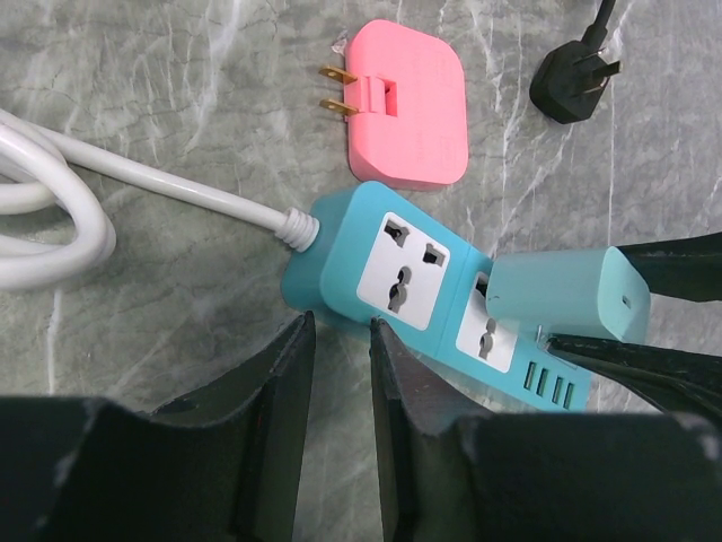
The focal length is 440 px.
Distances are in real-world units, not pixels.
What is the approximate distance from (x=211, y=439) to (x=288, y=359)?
5.1 centimetres

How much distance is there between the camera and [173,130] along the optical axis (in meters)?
0.15

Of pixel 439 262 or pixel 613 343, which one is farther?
pixel 439 262

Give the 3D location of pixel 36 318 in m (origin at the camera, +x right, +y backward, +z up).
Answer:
(-0.093, -0.126, -0.013)

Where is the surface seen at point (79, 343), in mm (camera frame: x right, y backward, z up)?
(-84, -131, -21)

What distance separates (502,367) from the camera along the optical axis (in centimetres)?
18.4

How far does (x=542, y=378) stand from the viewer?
0.20 m

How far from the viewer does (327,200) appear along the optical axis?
16.1 cm

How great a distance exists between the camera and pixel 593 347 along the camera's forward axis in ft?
0.48

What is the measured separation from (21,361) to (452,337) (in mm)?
140

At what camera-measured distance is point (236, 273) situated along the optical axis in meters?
0.16

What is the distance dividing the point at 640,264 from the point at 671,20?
32.1 centimetres

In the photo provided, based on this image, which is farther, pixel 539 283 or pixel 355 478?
pixel 355 478

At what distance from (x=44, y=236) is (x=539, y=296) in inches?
6.13

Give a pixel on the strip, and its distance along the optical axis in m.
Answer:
(395, 271), 0.157 m

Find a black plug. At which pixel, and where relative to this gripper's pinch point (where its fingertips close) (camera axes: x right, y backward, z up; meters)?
(575, 79), offset (0.123, -0.087, 0.122)

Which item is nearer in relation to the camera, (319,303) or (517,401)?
(319,303)

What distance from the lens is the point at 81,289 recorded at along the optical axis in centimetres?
13.2

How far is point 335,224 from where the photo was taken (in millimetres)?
148
